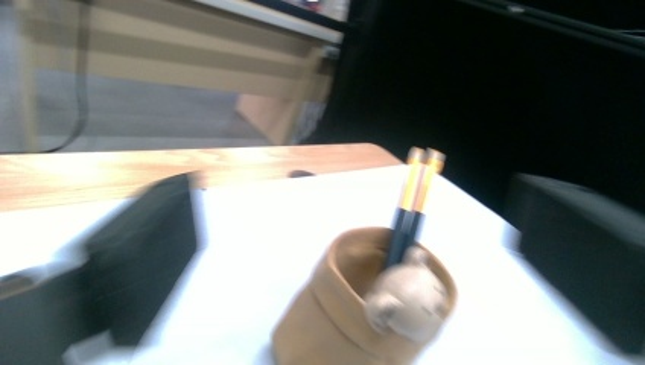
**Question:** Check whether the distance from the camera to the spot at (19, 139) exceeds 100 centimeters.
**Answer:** yes

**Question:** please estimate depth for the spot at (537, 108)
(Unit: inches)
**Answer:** 38.9 inches

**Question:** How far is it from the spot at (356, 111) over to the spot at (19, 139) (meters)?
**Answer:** 1.398 meters

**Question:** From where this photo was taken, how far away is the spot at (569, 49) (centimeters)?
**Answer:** 93.2 centimeters

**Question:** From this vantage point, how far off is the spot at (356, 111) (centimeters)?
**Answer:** 143.8 centimeters

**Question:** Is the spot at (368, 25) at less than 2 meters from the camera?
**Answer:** yes

